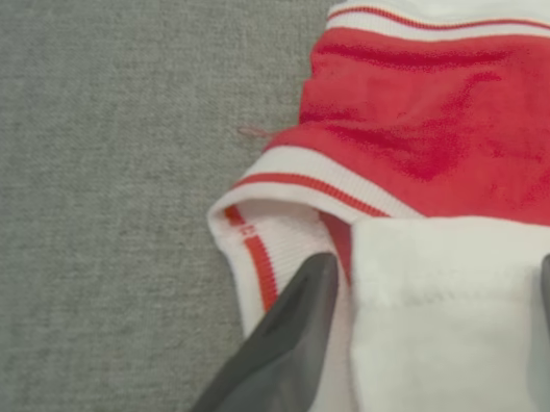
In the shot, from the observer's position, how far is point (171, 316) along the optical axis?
11.8cm

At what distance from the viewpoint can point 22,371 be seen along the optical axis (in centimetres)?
11.6

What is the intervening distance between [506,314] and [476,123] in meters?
0.055

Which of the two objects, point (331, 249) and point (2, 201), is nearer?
point (331, 249)

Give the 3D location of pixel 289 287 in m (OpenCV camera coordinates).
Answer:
(0.003, 0.015, 0.097)

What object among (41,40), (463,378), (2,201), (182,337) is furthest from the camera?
(41,40)

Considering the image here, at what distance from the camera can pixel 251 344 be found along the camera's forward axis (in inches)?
3.35

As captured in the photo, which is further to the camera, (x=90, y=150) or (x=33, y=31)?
(x=33, y=31)

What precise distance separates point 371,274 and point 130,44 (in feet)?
0.355

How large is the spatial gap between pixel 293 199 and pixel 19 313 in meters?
0.062

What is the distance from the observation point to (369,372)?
0.096 m

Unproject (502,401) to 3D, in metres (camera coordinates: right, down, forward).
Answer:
(0.042, 0.037, 0.087)

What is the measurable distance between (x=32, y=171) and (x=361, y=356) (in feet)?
0.311

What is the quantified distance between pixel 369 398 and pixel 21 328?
0.243ft

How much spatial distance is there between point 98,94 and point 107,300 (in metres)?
0.063

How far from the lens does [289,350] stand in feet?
0.270

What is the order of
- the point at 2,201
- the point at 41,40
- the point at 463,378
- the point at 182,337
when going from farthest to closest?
the point at 41,40, the point at 2,201, the point at 182,337, the point at 463,378

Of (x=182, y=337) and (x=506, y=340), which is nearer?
(x=506, y=340)

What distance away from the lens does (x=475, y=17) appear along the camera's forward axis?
0.507 feet

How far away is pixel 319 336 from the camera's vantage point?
0.091 meters

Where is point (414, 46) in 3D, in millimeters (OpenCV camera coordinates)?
(38, -45, 140)

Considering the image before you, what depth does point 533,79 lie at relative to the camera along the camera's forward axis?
0.426ft

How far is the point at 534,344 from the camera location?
91mm
